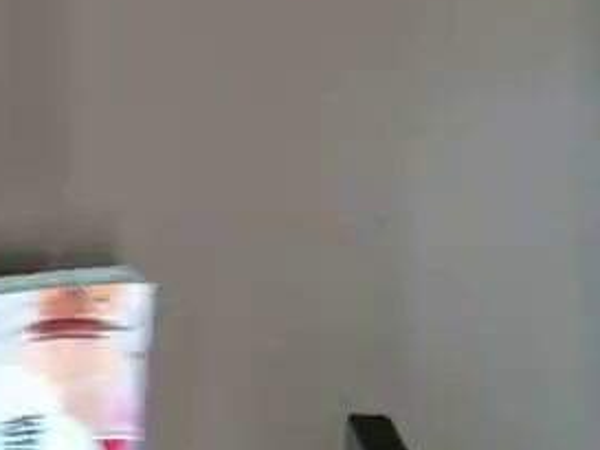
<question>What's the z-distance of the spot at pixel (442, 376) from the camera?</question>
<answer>around 21.3 in</answer>
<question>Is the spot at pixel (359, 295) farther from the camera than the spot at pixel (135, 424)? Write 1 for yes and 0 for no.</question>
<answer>1</answer>
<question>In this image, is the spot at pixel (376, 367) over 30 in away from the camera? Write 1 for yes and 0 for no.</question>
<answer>0</answer>
